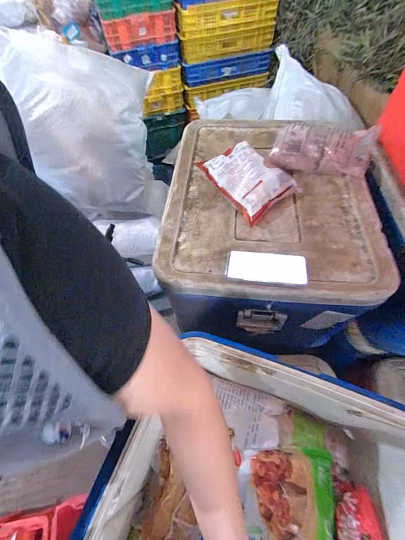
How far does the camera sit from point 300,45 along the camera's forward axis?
1.565 metres

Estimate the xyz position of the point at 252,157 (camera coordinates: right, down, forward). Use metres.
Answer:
(0.125, -0.281, 0.618)

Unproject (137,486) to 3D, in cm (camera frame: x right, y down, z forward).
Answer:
(-12.7, 42.4, 48.5)

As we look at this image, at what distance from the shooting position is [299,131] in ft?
2.240

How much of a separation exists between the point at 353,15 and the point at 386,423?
1.939m

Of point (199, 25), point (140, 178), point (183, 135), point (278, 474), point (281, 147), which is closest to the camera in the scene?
point (278, 474)

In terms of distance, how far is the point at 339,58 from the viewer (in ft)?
4.544

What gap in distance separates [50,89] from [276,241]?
848 mm

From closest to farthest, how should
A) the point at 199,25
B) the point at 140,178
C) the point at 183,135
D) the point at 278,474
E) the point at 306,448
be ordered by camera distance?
the point at 278,474 < the point at 306,448 < the point at 183,135 < the point at 140,178 < the point at 199,25

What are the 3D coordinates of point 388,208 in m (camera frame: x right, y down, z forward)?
(0.490, -0.161, 0.650)

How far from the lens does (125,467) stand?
39.8 cm

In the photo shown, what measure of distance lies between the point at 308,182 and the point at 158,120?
1.523 m

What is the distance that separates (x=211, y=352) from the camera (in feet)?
1.569

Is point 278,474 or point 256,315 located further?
point 256,315

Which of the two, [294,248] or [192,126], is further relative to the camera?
[192,126]

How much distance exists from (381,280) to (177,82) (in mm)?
1800

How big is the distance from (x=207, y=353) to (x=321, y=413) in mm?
292

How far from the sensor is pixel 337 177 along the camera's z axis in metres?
0.677

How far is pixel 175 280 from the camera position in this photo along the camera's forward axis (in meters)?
0.525

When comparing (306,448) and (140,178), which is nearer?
(306,448)

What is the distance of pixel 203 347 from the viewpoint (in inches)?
18.86

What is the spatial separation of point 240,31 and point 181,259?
6.069 feet

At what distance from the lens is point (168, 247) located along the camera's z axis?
57.5 centimetres
